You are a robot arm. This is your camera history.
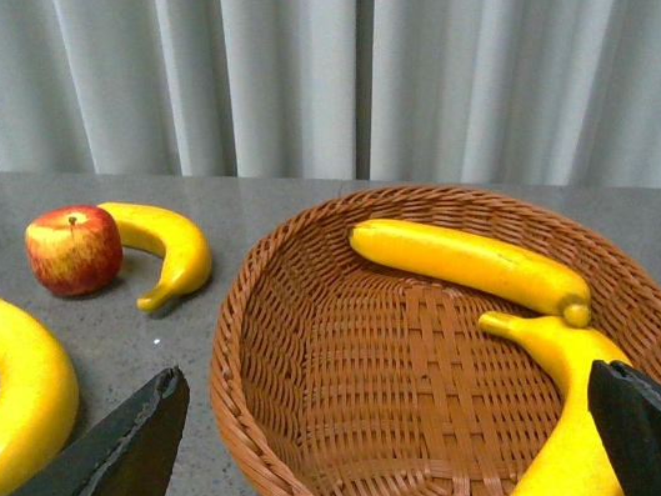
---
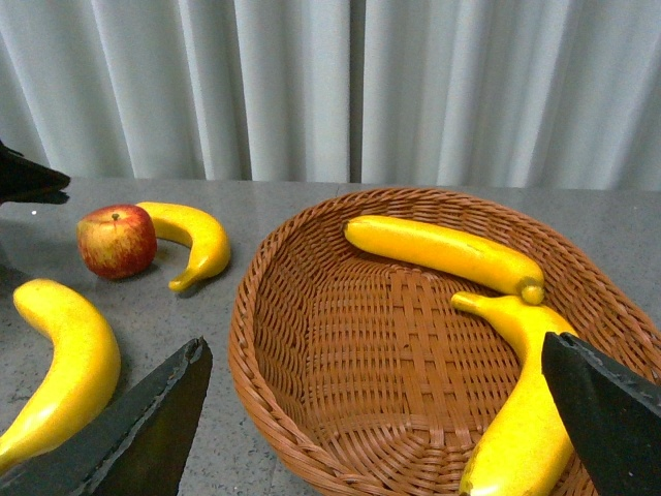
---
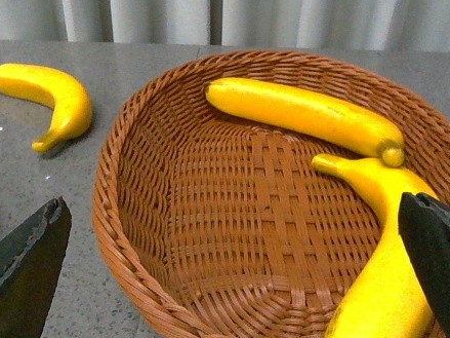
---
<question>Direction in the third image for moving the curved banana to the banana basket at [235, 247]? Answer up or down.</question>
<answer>Down</answer>
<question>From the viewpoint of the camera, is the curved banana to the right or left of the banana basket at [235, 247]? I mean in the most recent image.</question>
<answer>Right</answer>
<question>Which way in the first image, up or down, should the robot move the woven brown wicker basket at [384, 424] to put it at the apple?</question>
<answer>Up</answer>
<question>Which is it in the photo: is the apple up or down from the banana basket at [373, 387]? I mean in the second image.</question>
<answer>Up</answer>
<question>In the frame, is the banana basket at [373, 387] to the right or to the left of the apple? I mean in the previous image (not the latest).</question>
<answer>Right</answer>
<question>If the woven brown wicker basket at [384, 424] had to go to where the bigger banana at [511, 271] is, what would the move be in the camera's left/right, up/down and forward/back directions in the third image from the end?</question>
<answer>Right 0.095 meters, up 0.084 meters and forward 0.067 meters</answer>
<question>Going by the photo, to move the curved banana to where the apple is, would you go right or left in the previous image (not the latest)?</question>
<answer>Left</answer>
